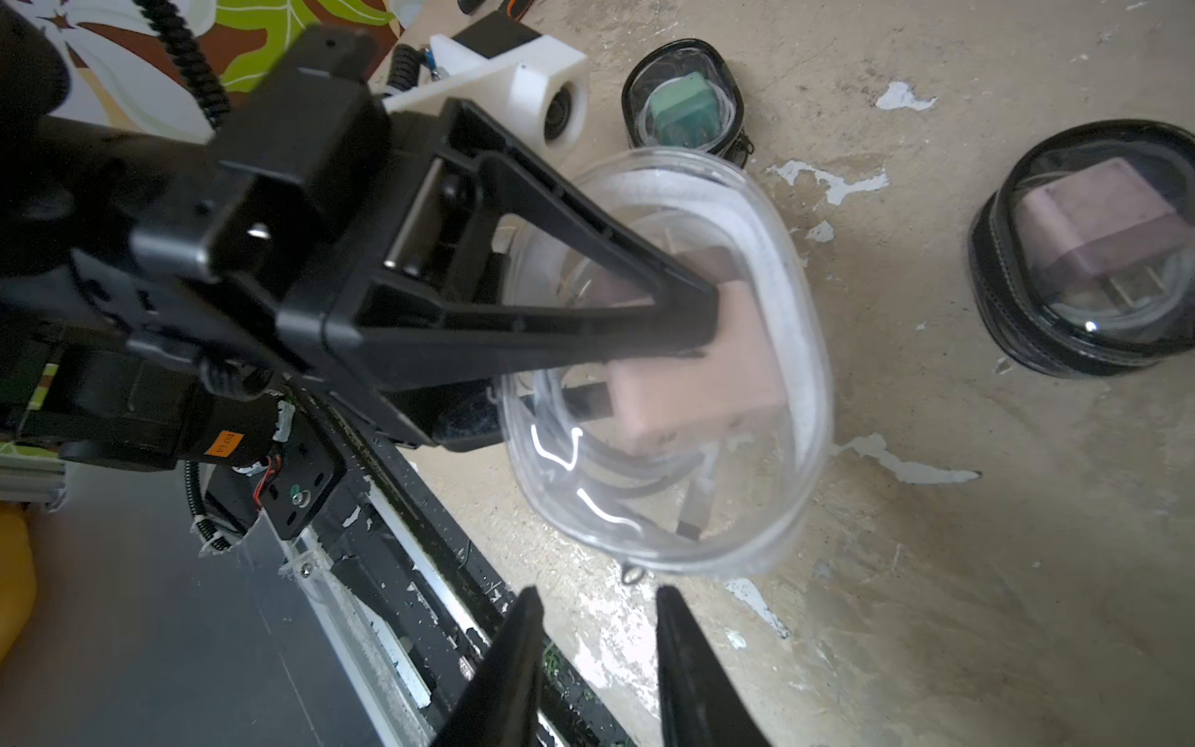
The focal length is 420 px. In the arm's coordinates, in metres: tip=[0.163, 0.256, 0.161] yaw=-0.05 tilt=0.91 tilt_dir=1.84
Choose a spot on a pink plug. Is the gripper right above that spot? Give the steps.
Pink plug: pixel (1091, 258)
Going straight down, the gripper lands at: (701, 580)
Error right in the picture: about 0.180 m
Error up in the picture: about 0.124 m
Picture right, in the arm's axes = (cos(yaw), sin(yaw)) = (cos(-0.05), sin(-0.05)) = (0.999, -0.050)
Picture up, in the arm's axes = (-sin(yaw), cos(yaw)) = (0.050, 0.999)
Move = error right * picture right + error up * picture up = 0.180 * (0.999, -0.050) + 0.124 * (0.050, 0.999) = (0.186, 0.115) m
Goal = tip + move = (0.163, 0.256) + (0.186, 0.115) = (0.349, 0.371) m
Distance to move = sqrt(0.186^2 + 0.115^2) = 0.219 m
Lined up (within 0.02 m)? 0.219 >= 0.02, so no
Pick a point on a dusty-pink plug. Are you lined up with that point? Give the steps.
Dusty-pink plug: pixel (706, 394)
Going straight down, the gripper lands at: (701, 580)
Error right in the picture: about 0.028 m
Error up in the picture: about 0.044 m
Picture right, in the arm's axes = (cos(yaw), sin(yaw)) = (cos(-0.05), sin(-0.05)) = (0.999, -0.050)
Picture up, in the arm's axes = (-sin(yaw), cos(yaw)) = (0.050, 0.999)
Move = error right * picture right + error up * picture up = 0.028 * (0.999, -0.050) + 0.044 * (0.050, 0.999) = (0.030, 0.043) m
Goal = tip + move = (0.163, 0.256) + (0.030, 0.043) = (0.193, 0.299) m
Distance to move = sqrt(0.030^2 + 0.043^2) = 0.052 m
Lined up (within 0.02 m)? 0.052 >= 0.02, so no
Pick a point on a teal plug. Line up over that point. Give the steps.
Teal plug: pixel (683, 106)
Going straight down, the gripper lands at: (701, 580)
Error right in the picture: about 0.016 m (measured parallel to the ground, though from here the point appears left of the landing spot)
Error up in the picture: about 0.273 m
Picture right, in the arm's axes = (cos(yaw), sin(yaw)) = (cos(-0.05), sin(-0.05)) = (0.999, -0.050)
Picture up, in the arm's axes = (-sin(yaw), cos(yaw)) = (0.050, 0.999)
Move = error right * picture right + error up * picture up = 0.016 * (0.999, -0.050) + 0.273 * (0.050, 0.999) = (0.030, 0.272) m
Goal = tip + move = (0.163, 0.256) + (0.030, 0.272) = (0.193, 0.528) m
Distance to move = sqrt(0.030^2 + 0.272^2) = 0.274 m
Lined up to begin with (within 0.02 m)? 0.274 >= 0.02, so no
